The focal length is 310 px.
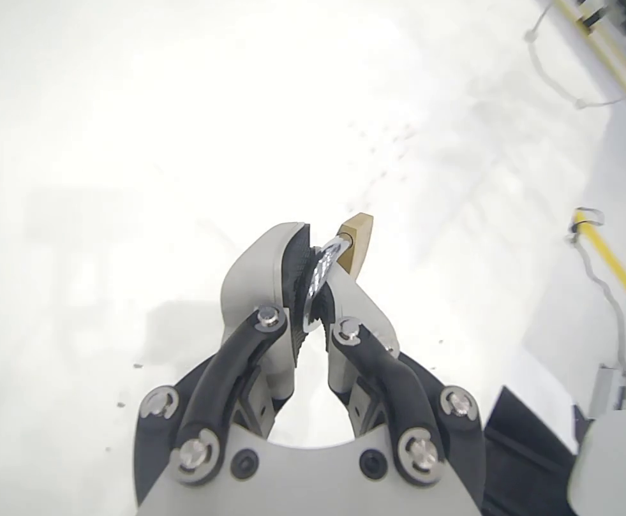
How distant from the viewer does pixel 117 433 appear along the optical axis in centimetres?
17.7

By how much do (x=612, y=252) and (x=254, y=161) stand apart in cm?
228.0

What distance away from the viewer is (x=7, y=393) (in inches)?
6.32

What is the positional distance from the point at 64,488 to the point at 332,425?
168mm

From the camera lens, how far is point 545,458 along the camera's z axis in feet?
1.97

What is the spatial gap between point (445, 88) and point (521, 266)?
22.1 centimetres

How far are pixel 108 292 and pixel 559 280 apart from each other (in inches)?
72.02

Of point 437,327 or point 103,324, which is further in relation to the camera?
point 437,327

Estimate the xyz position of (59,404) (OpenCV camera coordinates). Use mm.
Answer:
(-146, 84, 169)

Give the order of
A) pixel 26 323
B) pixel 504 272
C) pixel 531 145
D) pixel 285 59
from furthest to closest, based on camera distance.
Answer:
pixel 531 145, pixel 504 272, pixel 285 59, pixel 26 323

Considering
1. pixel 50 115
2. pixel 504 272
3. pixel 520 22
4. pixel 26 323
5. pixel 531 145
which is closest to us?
pixel 26 323

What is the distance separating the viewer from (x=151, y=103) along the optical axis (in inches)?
8.58

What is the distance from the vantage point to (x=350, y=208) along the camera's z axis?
0.856ft

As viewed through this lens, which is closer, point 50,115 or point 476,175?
point 50,115

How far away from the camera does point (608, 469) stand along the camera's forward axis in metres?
0.31

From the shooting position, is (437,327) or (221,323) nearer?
(221,323)

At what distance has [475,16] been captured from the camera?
0.40 metres

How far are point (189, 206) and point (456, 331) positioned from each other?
0.26 metres

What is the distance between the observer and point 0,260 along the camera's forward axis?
0.17 m

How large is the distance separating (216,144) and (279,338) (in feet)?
0.62

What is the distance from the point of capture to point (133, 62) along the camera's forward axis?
0.717 ft

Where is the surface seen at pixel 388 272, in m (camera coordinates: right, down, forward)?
(0.066, 0.013, 0.264)

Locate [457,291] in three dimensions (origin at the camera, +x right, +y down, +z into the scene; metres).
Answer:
(0.140, 0.033, 0.291)
